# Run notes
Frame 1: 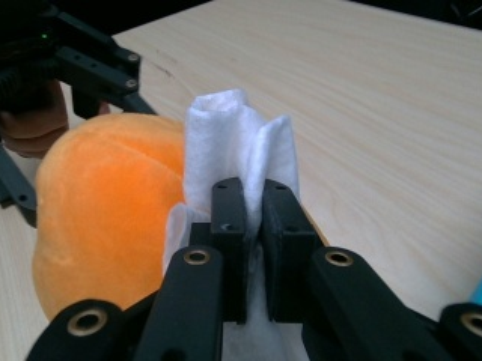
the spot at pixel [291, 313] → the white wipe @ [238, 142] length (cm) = 5
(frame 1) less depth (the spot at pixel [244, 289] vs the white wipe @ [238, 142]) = spot at pixel [244, 289]
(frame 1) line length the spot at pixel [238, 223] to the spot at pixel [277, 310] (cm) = 2
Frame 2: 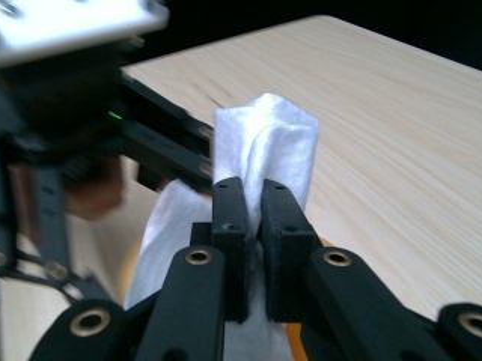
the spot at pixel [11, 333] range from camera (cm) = 21
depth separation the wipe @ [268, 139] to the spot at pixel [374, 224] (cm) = 17
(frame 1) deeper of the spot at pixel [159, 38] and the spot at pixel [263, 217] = spot at pixel [159, 38]
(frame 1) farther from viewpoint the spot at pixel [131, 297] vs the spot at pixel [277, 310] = spot at pixel [131, 297]
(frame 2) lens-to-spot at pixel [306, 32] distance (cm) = 58
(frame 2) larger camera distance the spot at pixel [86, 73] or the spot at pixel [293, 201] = spot at pixel [86, 73]
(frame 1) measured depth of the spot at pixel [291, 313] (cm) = 8
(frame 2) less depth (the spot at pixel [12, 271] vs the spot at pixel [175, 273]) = spot at pixel [175, 273]
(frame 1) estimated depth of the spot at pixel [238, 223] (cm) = 8
